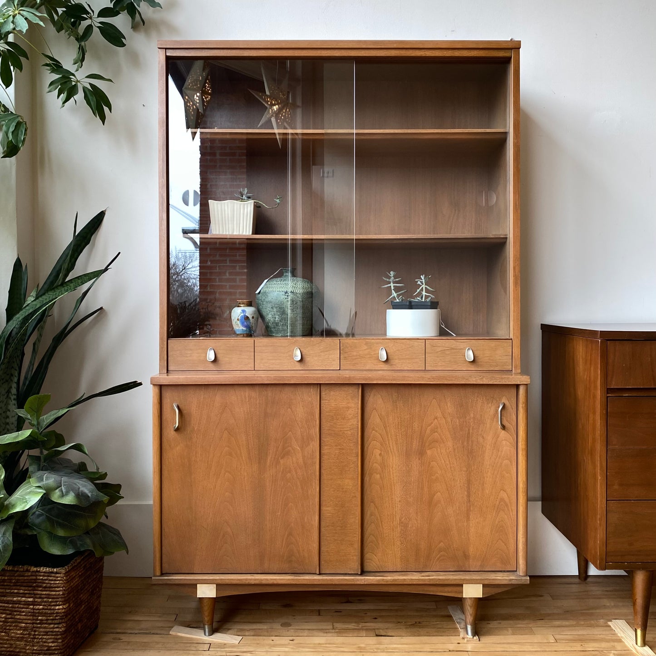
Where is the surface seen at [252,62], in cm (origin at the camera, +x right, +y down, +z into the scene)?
(-27, -93, 181)

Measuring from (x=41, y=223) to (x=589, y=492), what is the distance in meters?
2.39

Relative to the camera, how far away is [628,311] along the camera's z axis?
223cm

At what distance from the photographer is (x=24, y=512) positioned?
162 centimetres

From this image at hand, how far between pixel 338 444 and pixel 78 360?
125 centimetres

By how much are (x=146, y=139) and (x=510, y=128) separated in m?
1.48

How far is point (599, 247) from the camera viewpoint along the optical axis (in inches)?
87.7

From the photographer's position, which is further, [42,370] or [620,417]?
[42,370]

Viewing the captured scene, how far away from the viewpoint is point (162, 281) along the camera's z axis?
1812 millimetres

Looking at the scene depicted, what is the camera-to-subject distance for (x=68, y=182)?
87.5 inches

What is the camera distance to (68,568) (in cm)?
164

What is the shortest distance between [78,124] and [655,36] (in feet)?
8.15

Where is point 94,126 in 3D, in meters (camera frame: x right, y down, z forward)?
(-1.00, -0.86, 2.22)

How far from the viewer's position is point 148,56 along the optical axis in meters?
2.19

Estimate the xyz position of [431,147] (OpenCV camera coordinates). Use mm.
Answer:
(379, -664, 1899)

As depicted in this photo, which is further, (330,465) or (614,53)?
(614,53)

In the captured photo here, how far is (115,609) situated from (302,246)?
154 cm

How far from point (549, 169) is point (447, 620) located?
1849 mm

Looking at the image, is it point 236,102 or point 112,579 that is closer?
point 236,102

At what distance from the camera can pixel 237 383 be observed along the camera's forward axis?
175 centimetres

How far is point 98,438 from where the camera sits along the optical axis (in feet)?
7.39
